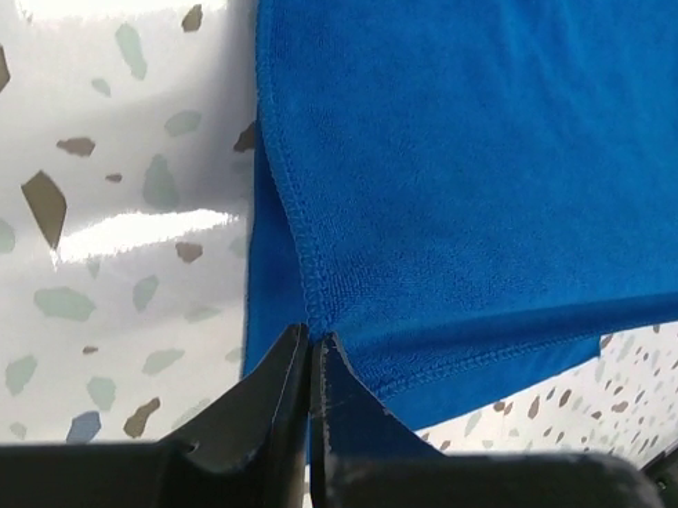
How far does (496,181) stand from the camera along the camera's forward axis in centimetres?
23.8

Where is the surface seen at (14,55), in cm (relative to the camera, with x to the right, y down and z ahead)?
(-9.7, -5.9, 15.9)

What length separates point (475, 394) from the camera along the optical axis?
349mm

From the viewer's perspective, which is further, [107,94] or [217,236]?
[217,236]

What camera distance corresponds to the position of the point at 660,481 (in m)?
0.592

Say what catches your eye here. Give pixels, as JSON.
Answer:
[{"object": "blue hem", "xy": [314, 308]}]

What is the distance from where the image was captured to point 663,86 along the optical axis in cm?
32.4

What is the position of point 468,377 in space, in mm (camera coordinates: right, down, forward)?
(82, 77, 338)

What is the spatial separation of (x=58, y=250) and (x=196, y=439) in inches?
5.43

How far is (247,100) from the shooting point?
0.666ft

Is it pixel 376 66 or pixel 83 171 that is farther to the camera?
pixel 376 66

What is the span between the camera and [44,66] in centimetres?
16.4

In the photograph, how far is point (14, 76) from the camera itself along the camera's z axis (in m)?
0.161

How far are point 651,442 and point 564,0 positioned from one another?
1.640ft

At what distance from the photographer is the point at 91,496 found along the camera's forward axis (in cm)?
3.2

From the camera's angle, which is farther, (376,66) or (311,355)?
(376,66)

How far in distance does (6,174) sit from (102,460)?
0.548 feet
